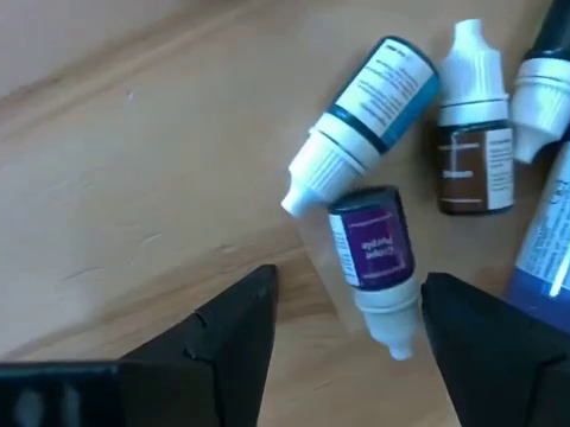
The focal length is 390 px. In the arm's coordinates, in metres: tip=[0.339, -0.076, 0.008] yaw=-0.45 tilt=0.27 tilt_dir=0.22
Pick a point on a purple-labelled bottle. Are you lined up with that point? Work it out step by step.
Purple-labelled bottle: at (373, 255)
Spot straight below the gripper: (352, 284)
Gap right in the picture ≈ 0.002 m
Gap up in the picture ≈ 0.011 m
Picture right, in the arm's axes = (cos(yaw), sin(yaw)) = (cos(-0.45), sin(-0.45)) = (0.900, -0.435)
Picture up, in the arm's axes = (-sin(yaw), cos(yaw)) = (0.435, 0.900)
Move = gap right · picture right + gap up · picture up = 0.002 · (0.900, -0.435) + 0.011 · (0.435, 0.900) = (0.007, 0.009) m
Target = tip + move = (0.339, -0.076) + (0.007, 0.009) = (0.346, -0.067) m
Distance to move = √(0.007² + 0.009²) = 0.011 m
Lined up (within 0.02 m)? 0.011 < 0.02, so yes
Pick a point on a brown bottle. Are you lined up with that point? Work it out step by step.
Brown bottle: at (476, 148)
Spot straight below the gripper: (352, 284)
Gap right in the picture ≈ 0.030 m
Gap up in the picture ≈ 0.038 m
Picture right, in the arm's axes = (cos(yaw), sin(yaw)) = (cos(-0.45), sin(-0.45)) = (0.900, -0.435)
Picture up, in the arm's axes = (-sin(yaw), cos(yaw)) = (0.435, 0.900)
Move = gap right · picture right + gap up · picture up = 0.030 · (0.900, -0.435) + 0.038 · (0.435, 0.900) = (0.044, 0.021) m
Target = tip + move = (0.339, -0.076) + (0.044, 0.021) = (0.383, -0.055) m
Distance to move = √(0.044² + 0.021²) = 0.049 m
Lined up (within 0.02 m)? 0.049 ≥ 0.02, so no
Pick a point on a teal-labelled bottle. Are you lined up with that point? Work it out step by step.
Teal-labelled bottle: at (367, 101)
Spot straight below the gripper: (352, 284)
Gap right in the picture ≈ 0.001 m
Gap up in the picture ≈ 0.049 m
Picture right, in the arm's axes = (cos(yaw), sin(yaw)) = (cos(-0.45), sin(-0.45)) = (0.900, -0.435)
Picture up, in the arm's axes = (-sin(yaw), cos(yaw)) = (0.435, 0.900)
Move = gap right · picture right + gap up · picture up = 0.001 · (0.900, -0.435) + 0.049 · (0.435, 0.900) = (0.022, 0.044) m
Target = tip + move = (0.339, -0.076) + (0.022, 0.044) = (0.361, -0.032) m
Distance to move = √(0.022² + 0.044²) = 0.049 m
Lined up (within 0.02 m)? 0.049 ≥ 0.02, so no
